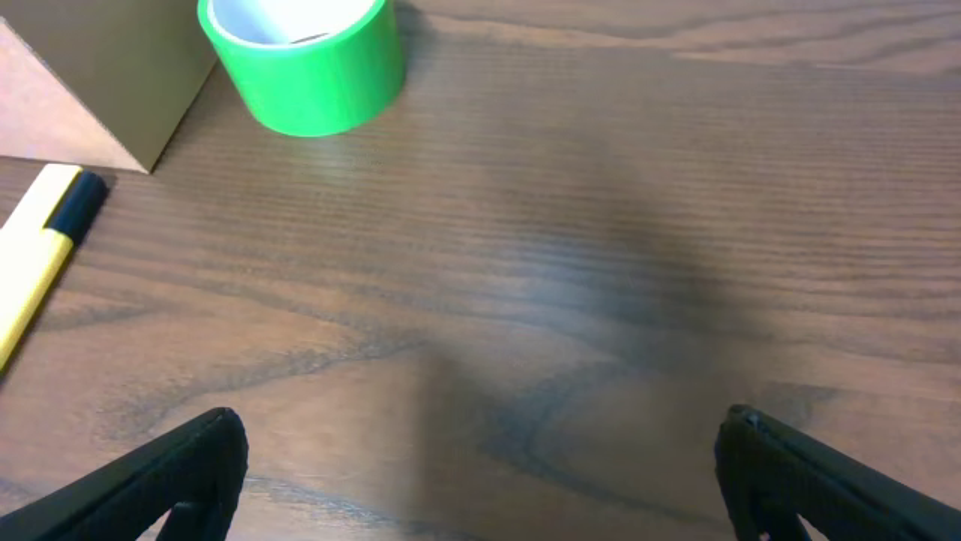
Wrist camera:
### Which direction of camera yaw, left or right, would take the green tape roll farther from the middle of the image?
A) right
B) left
A)

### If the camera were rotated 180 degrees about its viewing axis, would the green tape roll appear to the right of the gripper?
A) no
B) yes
B)

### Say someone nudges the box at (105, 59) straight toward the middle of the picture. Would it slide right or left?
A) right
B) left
A)

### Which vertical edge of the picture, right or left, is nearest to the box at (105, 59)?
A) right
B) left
B)

